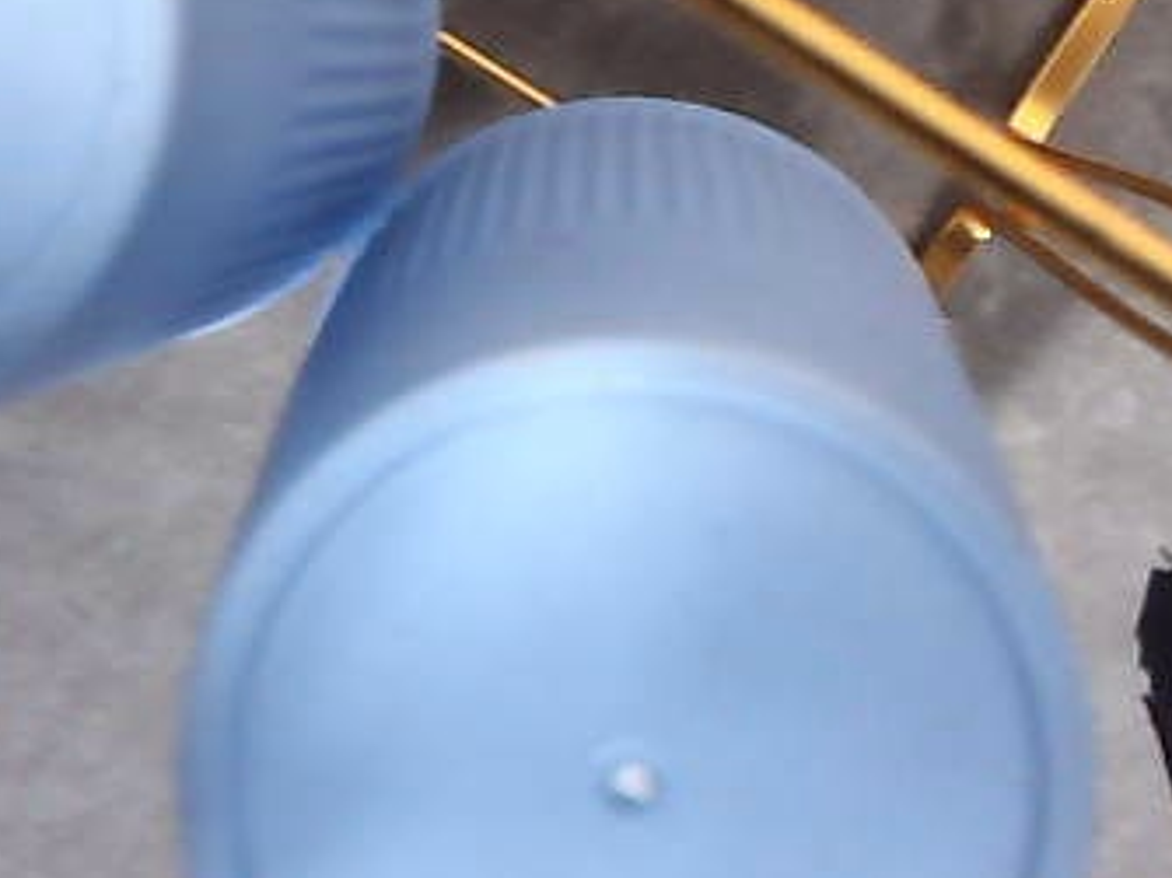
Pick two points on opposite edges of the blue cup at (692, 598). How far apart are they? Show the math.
Actual span ~ 5.0 cm
Endpoints: (218, 598), (1051, 598)
Span in the image = 1051 - 218 = 833 px
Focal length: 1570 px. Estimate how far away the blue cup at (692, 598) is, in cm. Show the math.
Distance from the camera = focal length * actual span / span in the image = 1570 * 5.0 / 833 = 9.4 cm
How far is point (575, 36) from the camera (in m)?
0.23
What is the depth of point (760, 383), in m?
0.09
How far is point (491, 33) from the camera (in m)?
0.23
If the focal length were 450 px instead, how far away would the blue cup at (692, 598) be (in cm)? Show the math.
Distance from the camera = focal length * actual span / span in the image = 450 * 5.0 / 833 = 2.7 cm
